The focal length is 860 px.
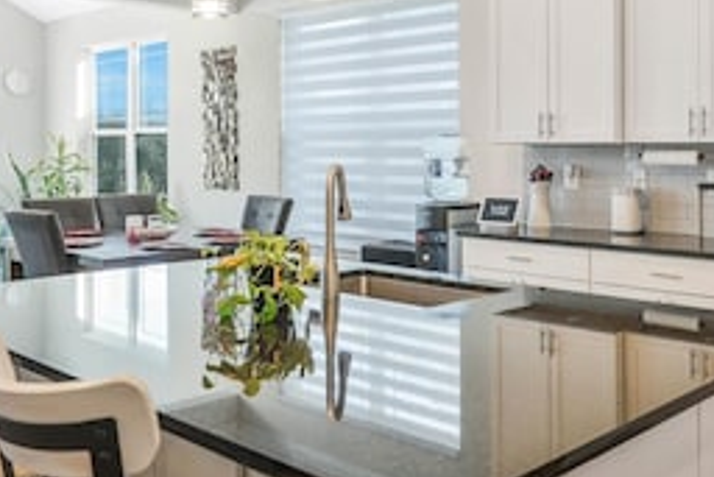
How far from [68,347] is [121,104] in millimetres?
6918

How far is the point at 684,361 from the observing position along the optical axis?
1738mm

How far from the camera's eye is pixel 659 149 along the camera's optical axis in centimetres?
433

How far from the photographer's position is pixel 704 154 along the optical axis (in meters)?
4.17

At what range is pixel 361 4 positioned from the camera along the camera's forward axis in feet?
19.2

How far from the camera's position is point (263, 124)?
6.74 meters

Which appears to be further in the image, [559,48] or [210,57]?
[210,57]

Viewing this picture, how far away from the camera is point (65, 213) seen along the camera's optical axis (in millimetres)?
6507

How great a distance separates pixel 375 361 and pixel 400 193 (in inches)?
161

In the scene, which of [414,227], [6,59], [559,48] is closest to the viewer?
[559,48]

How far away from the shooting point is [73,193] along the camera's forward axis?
8.86 meters

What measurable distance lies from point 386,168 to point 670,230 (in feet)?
7.00

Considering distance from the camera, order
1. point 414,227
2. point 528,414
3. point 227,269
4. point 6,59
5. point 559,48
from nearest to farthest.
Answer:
point 528,414, point 227,269, point 559,48, point 414,227, point 6,59

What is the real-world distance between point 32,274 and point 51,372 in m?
3.66

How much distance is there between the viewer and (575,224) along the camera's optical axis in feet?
15.5

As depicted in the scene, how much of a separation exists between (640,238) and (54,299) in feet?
9.17

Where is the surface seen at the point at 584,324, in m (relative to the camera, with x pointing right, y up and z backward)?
(0.55, -0.20, -2.10)

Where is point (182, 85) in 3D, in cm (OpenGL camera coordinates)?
(-154, 138, -755)

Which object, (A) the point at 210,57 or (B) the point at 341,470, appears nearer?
(B) the point at 341,470

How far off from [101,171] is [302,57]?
10.8ft

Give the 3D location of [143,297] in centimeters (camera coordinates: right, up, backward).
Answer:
(-64, -16, -262)

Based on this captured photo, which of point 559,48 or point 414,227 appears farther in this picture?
point 414,227

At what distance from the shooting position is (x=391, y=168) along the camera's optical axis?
231 inches
